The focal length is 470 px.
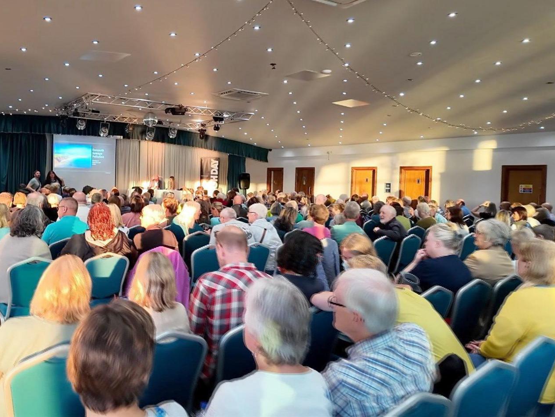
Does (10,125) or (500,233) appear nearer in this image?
(500,233)

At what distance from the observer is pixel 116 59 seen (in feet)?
28.3

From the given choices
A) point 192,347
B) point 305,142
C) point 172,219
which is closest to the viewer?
point 192,347

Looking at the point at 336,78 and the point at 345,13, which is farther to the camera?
the point at 336,78

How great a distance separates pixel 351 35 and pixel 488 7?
1945 mm

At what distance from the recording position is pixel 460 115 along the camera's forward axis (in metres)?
13.4

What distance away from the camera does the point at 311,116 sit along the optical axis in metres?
14.7

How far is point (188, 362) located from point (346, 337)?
101 cm

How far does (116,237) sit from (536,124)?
46.7 feet

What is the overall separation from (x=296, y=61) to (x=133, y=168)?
11.1m

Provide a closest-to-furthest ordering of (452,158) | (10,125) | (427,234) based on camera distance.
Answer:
(427,234) → (10,125) → (452,158)

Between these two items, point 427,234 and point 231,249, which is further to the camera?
point 427,234

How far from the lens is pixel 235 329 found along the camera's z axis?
6.62 ft

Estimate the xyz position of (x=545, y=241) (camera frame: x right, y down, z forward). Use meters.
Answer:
(1.56, 0.19, 2.83)

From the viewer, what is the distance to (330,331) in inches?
99.9

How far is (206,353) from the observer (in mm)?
2155

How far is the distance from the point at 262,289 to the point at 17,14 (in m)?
6.26

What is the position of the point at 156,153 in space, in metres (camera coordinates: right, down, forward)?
(-4.91, -2.21, 18.97)

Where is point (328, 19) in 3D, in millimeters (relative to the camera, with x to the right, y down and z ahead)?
(722, -2692, 6794)

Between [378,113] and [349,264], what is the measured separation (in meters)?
11.7

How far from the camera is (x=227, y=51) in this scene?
27.0 ft

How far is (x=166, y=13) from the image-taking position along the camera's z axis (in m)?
6.40

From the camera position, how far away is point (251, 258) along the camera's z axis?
4681mm
